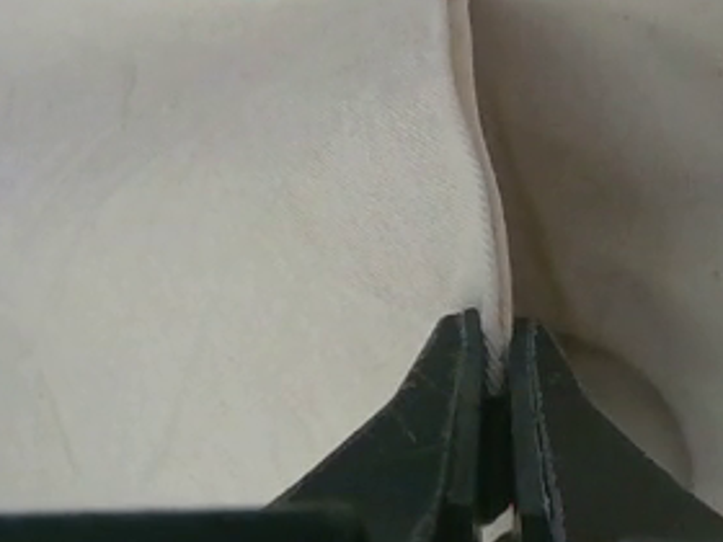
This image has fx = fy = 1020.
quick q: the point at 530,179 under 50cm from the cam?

yes

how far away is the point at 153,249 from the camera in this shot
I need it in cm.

27.0cm

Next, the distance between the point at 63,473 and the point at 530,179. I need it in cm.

19.3cm

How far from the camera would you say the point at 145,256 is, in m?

0.273m

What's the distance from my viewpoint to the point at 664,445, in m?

0.206m

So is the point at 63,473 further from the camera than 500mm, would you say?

no

